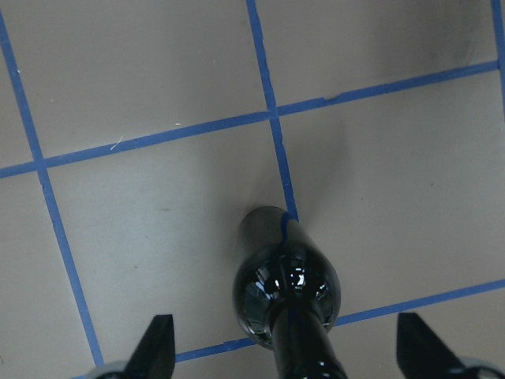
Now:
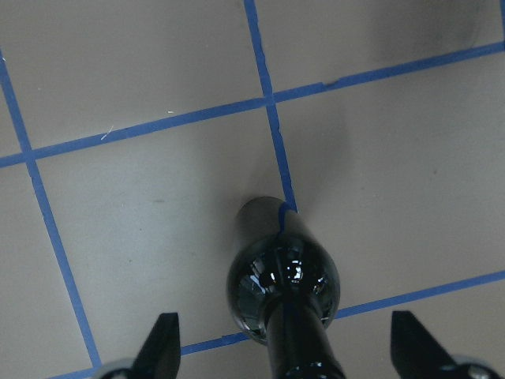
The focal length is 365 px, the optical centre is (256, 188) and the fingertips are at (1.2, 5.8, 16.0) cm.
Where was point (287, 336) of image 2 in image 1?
[292, 338]
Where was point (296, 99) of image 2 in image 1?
[298, 112]
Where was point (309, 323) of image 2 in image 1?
[312, 327]
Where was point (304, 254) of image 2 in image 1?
[306, 262]
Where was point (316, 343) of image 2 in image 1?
[319, 344]
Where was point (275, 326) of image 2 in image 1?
[280, 330]
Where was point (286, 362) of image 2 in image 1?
[291, 363]
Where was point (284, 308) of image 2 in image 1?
[288, 313]
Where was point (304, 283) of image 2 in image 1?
[307, 290]
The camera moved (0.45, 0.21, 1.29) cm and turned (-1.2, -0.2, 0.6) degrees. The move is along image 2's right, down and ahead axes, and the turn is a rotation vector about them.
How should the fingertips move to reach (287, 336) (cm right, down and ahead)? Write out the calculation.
In image 1: (292, 338)
Lens distortion: small
Without the rotation = (292, 338) rotated by (1.2, 0.2, -0.6) degrees = (294, 329)
Shift in x = 294 - 287 = 7 px, too small to triangulate
Depth by eye ≈ 16.5 cm
Right of the camera = (x - centre x) × depth / focal length = (287 - 256) × 16.5 / 365 = 1.4 cm
Down from the camera = (y - centre y) × depth / focal length = (336 - 188) × 16.5 / 365 = 6.7 cm
Offset = (right, down, depth) - fingertips = (1.4, 6.7, 16.5) - (1.2, 5.8, 16.0) = (0.2, 0.9, 0.5) cm
Between the fingers? yes
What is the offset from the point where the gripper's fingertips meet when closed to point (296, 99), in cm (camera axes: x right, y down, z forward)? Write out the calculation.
In image 1: (298, 112)
Lens distortion: small
Without the rotation = (298, 112) rotated by (1.2, 0.2, -0.6) degrees = (299, 104)
Shift in y = 104 - 99 = 5 px, too small to triangulate
Depth by eye ≈ 35.7 cm
Right of the camera = (x - centre x) × depth / focal length = (296 - 256) × 35.7 / 365 = 3.9 cm
Down from the camera = (y - centre y) × depth / focal length = (99 - 188) × 35.7 / 365 = -8.7 cm
Offset = (right, down, depth) - fingertips = (3.9, -8.7, 35.7) - (1.2, 5.8, 16.0) = (2.7, -14.5, 19.7) cm
Between the fingers? no
